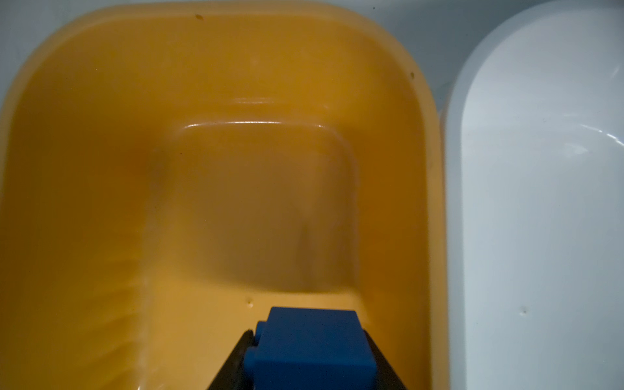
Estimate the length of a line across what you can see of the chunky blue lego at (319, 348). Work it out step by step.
Physical size ≈ 4.1 cm
Edges: (248, 348), (370, 348)
Apparent size = 370 - 248 = 122 px
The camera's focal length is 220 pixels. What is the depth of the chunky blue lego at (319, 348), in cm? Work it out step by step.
Distance = focal length × physical size / apparent size = 220 × 4.1 / 122 = 7.4 cm
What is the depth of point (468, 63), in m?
0.08
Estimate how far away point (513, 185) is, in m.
0.13
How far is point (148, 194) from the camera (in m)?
0.14
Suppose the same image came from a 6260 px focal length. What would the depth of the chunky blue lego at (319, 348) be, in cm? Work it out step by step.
Distance = focal length × physical size / apparent size = 6260 × 4.1 / 122 = 210.4 cm
